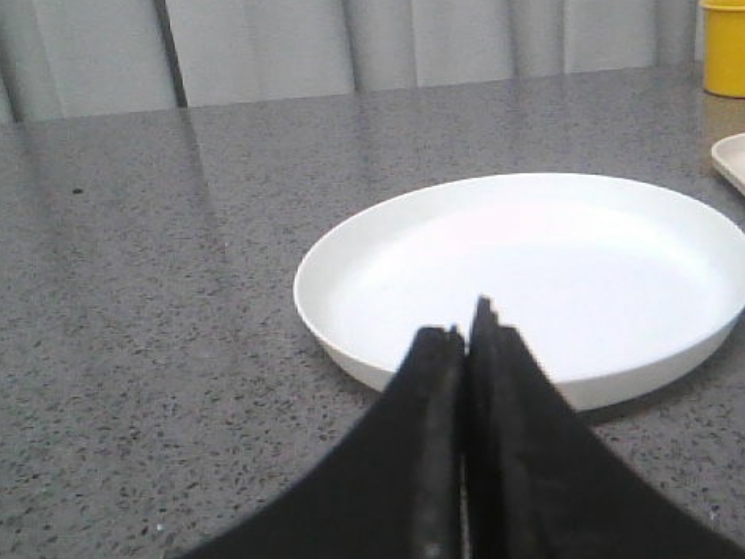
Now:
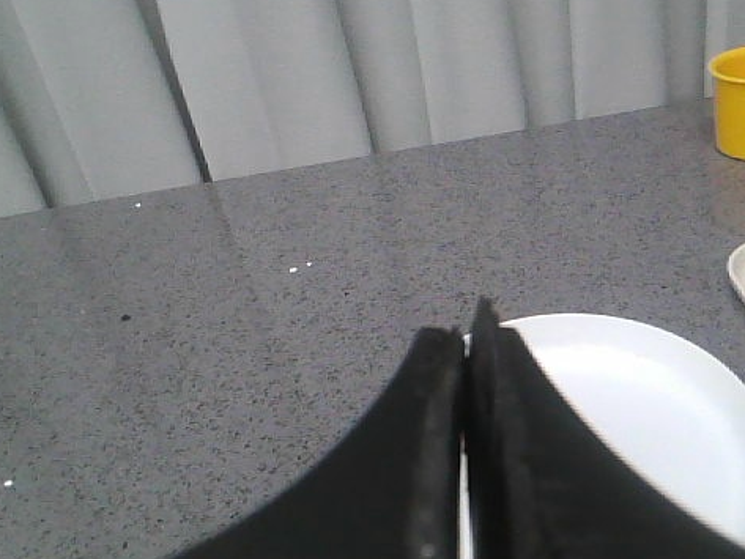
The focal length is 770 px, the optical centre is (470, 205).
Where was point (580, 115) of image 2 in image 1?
[568, 70]
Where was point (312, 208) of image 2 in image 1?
[288, 127]
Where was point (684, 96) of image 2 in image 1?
[674, 60]
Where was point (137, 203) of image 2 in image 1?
[107, 123]
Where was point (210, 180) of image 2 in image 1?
[186, 106]
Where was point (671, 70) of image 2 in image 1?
[662, 30]
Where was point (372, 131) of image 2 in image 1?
[357, 71]
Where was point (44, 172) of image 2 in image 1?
[17, 88]
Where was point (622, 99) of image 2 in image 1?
[612, 56]
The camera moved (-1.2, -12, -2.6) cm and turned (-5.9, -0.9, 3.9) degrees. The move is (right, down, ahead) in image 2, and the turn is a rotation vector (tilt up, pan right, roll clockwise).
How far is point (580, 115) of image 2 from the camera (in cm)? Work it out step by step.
Match in image 1: (568, 70)
Lens distortion: small
Without the rotation = (568, 70) rotated by (5.9, 0.9, -3.9) degrees = (570, -21)
Parallax in y = -21 − 115 = -136 px
Pixels from centre = -21 − 205 = -226 px
Depth = (focal length × move down − pixels from centre × move ahead) / parallax = (770 × (-12) − (-226) × (-2.6)) / (-136) = (-9240 − 587.6) / (-136) = -9827.6 / (-136) = 72.3 cm
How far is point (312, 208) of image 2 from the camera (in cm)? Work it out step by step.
Match in image 1: (288, 127)
Lens distortion: small
Without the rotation = (288, 127) rotated by (5.9, 0.9, -3.9) degrees = (290, 59)
Parallax in y = 59 − 208 = -149 px
Pixels from centre = 59 − 205 = -146 px
Depth = (focal length × move down − pixels from centre × move ahead) / parallax = (770 × (-12) − (-146) × (-2.6)) / (-149) = (-9240 − 379.6) / (-149) = -9619.6 / (-149) = 64.6 cm
